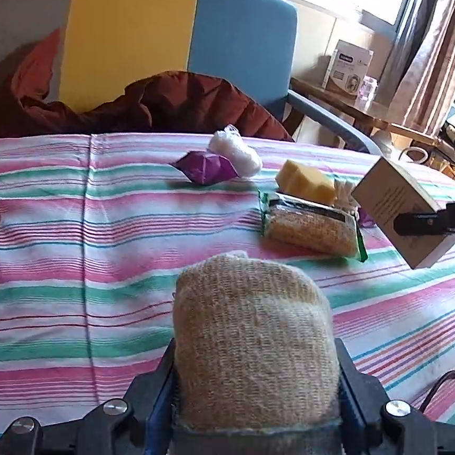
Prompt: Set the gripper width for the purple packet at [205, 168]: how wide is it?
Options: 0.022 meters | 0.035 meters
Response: 0.035 meters

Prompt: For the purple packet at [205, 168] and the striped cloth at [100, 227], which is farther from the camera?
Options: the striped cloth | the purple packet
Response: the purple packet

